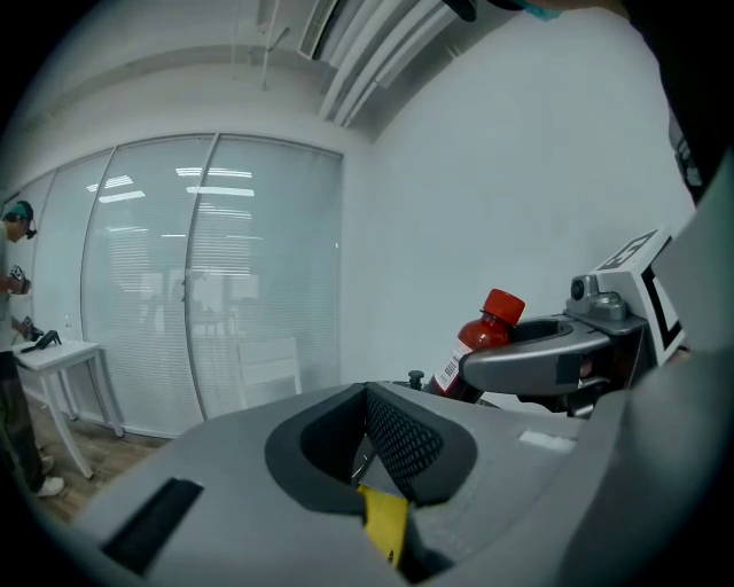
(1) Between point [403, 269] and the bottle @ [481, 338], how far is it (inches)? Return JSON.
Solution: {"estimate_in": 36.4}
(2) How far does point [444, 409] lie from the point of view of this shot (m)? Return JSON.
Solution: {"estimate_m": 0.063}
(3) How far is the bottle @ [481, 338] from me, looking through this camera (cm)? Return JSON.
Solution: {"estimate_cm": 11.2}
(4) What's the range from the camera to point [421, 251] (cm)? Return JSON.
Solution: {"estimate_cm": 89.2}
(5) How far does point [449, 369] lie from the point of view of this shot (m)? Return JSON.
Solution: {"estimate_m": 0.118}
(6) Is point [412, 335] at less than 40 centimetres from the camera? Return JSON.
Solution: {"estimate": false}
